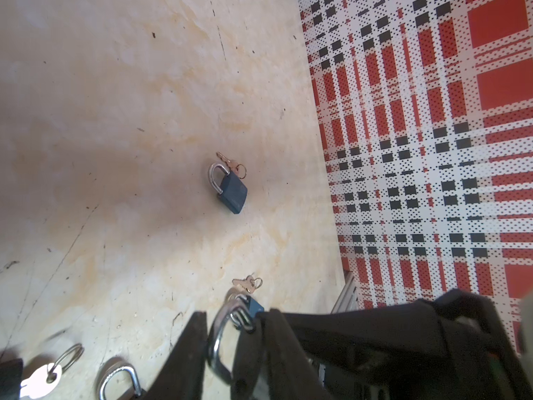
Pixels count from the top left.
[request] If you moved straight from the lens to each object at the same pace, which trip, to the silver key at (36,387) or the dark padlock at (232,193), would be slower? Answer in JSON.
[reply] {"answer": "the dark padlock"}
[request] If the two objects switched spots, which would shift left in the camera's view, the dark padlock or the silver key at (36,387)? Answer in JSON.
[reply] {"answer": "the dark padlock"}
[request] Would the lens need a longer focus distance for the dark padlock than for the silver key at (36,387)? Answer in JSON.
[reply] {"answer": "yes"}
[request] If you push the silver key at (36,387) sideways from its left side, as seen from the camera, does it move away from the gripper or toward the gripper? Answer in JSON.
[reply] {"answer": "toward the gripper"}
[request] If this photo were rotated 180 degrees, which would then sit nearer the bottom edge, the dark padlock or the silver key at (36,387)? Answer in JSON.
[reply] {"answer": "the dark padlock"}
